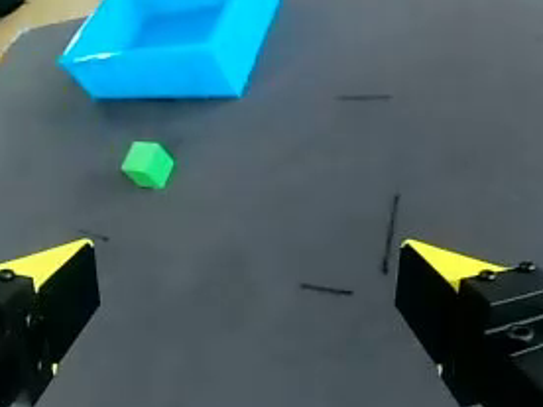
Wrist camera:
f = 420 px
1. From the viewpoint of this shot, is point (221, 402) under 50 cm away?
Yes
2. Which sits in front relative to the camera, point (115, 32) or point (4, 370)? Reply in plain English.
Point (4, 370), it seems.
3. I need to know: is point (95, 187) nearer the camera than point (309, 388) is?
No
